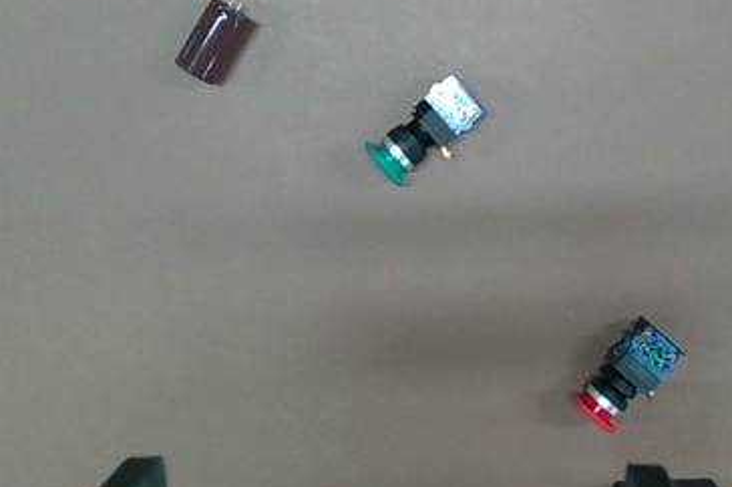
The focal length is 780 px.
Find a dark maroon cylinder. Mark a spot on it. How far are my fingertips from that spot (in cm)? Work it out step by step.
Where the fingertips would meet: pixel (402, 479), depth ≈ 16.4 cm
Dark maroon cylinder: pixel (222, 31), depth ≈ 50.6 cm
Ahead = object depth − fingertip depth = 50.6 − 16.4 = 34.2 cm
Right of the fingertips ≈ -14.0 cm
Down from the fingertips ≈ -16.7 cm
Total distance = √(ahead² + right² + down²) = √(34.2² + (-14.0)² + (-16.7)²) = 40.6 cm
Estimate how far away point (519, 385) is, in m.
0.56
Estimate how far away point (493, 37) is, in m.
0.53
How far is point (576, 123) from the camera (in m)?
0.54
